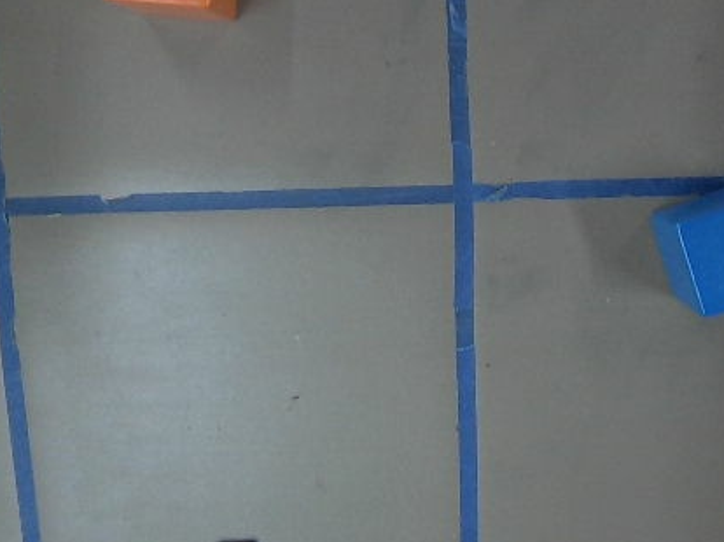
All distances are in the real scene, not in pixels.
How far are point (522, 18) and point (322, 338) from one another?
198mm

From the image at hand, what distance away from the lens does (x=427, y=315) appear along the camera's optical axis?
438 mm

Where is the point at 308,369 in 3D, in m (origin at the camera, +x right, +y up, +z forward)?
(-0.029, -0.054, 0.449)

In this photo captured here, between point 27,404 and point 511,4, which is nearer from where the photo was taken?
point 511,4

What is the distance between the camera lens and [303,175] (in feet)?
1.415

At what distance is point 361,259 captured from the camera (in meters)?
0.436

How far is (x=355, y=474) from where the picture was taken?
0.456 meters

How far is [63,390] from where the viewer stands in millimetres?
463

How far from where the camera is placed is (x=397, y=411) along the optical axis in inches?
17.64

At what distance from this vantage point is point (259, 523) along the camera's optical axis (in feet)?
1.529

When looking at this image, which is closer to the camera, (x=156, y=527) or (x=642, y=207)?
(x=642, y=207)

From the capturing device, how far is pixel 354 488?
458 millimetres

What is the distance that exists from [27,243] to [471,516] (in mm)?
283

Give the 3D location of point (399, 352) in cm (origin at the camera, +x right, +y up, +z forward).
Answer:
(2.1, -4.4, 44.2)

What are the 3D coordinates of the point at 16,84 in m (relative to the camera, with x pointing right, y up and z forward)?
(-0.177, 0.096, 0.437)

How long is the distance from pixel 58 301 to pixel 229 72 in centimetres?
15.4

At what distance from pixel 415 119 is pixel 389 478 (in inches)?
7.77

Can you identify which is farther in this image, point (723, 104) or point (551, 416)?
point (551, 416)

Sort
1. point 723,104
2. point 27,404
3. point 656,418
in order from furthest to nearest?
point 27,404 > point 656,418 > point 723,104

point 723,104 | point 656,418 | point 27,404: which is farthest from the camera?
point 27,404

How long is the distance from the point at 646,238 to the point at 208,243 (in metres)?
0.232

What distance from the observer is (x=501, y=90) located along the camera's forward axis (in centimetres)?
41.4
